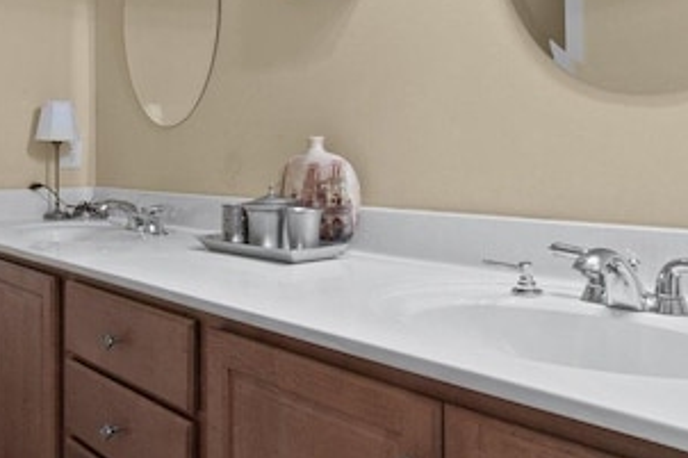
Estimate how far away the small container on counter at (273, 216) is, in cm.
146.7
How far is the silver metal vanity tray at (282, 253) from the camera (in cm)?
138.5
